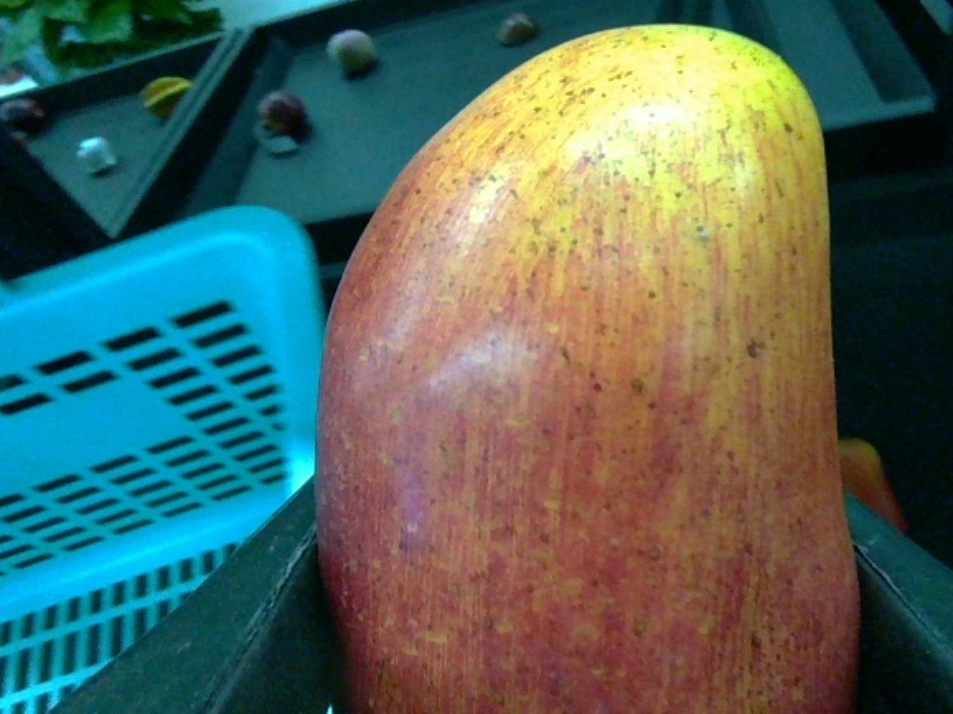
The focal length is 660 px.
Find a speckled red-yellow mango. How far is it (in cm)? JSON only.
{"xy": [582, 337], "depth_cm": 5.9}
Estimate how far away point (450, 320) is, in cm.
6.2
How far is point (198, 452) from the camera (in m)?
0.329
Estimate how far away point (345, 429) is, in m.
0.070
